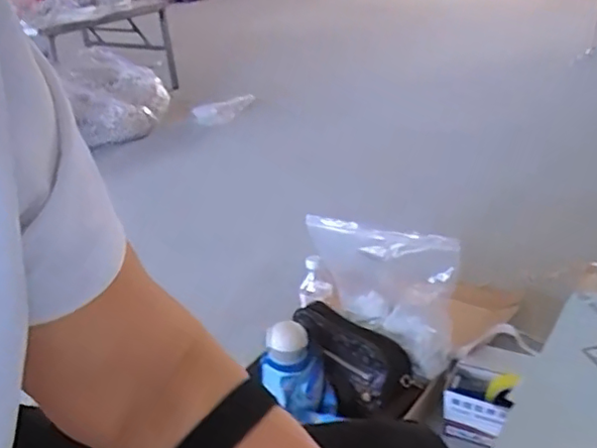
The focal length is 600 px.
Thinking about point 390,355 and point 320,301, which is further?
point 320,301

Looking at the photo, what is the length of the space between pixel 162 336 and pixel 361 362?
30.47 inches

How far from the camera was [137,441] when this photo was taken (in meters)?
0.292

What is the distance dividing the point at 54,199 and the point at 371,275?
2.887 ft

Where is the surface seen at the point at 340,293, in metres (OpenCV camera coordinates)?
(0.080, 0.133, 1.160)

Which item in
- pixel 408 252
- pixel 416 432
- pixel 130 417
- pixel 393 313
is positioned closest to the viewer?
pixel 130 417

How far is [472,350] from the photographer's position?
1.134 metres

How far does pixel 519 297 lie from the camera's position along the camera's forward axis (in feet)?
4.084

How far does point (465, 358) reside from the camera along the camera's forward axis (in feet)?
3.685

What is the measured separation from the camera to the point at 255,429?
30.1 centimetres

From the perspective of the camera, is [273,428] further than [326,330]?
No

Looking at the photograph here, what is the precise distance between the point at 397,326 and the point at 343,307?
109 mm

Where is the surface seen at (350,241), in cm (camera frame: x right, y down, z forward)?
(9.1, 3.1, 106.0)

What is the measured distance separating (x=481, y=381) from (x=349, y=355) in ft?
0.748

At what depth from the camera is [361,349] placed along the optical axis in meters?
1.040

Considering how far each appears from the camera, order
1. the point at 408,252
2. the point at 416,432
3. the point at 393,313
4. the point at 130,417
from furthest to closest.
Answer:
the point at 393,313
the point at 408,252
the point at 416,432
the point at 130,417

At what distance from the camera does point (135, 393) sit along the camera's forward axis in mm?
290

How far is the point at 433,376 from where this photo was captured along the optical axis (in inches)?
42.22

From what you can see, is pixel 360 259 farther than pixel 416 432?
Yes

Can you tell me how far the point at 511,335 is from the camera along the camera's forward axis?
1117 mm

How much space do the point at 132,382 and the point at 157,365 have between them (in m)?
0.014

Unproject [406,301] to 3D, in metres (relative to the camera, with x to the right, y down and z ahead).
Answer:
(0.189, 0.135, 1.056)

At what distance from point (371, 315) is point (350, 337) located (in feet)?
0.338
